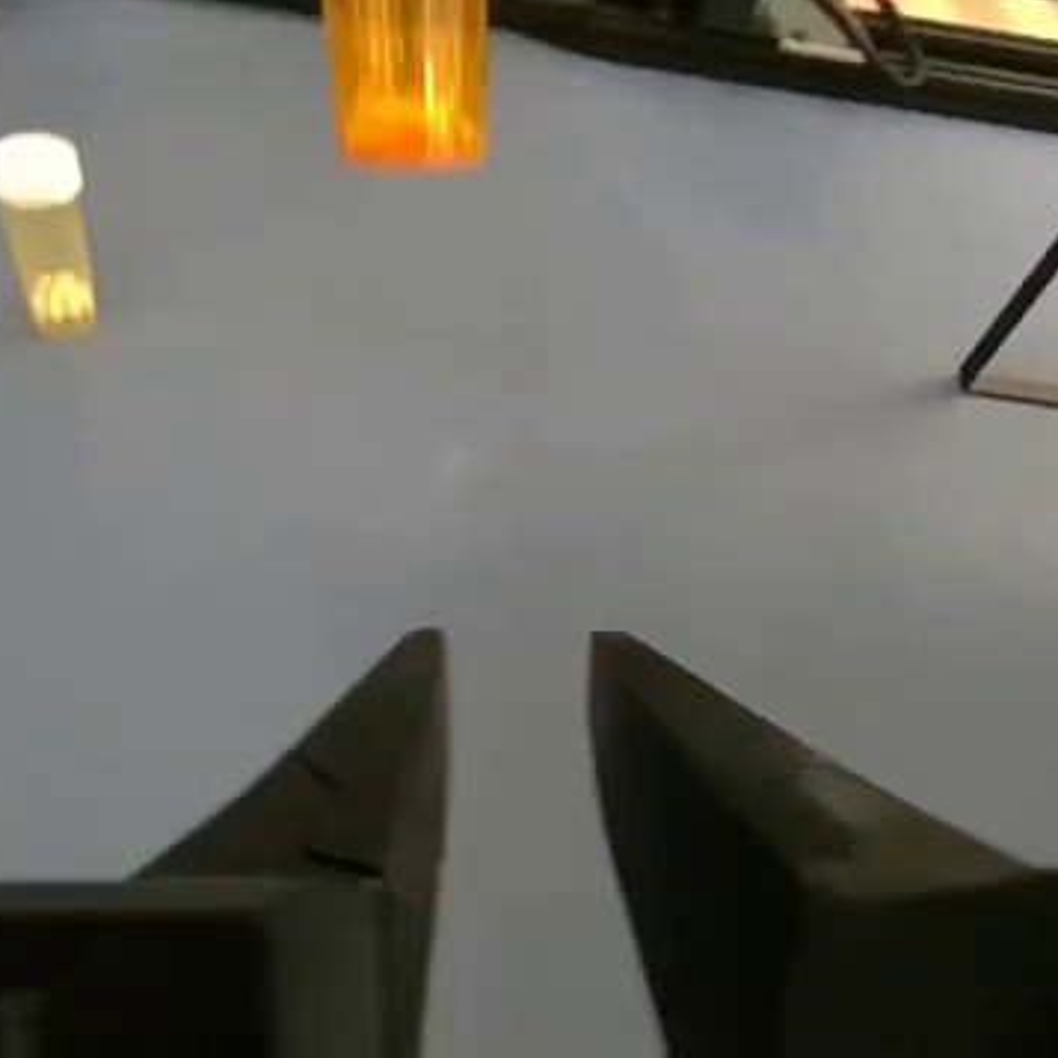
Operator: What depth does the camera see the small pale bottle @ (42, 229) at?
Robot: Around 303 millimetres
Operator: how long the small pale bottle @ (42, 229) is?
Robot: Around 65 millimetres
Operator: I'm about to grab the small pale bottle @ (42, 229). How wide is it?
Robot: Around 25 millimetres
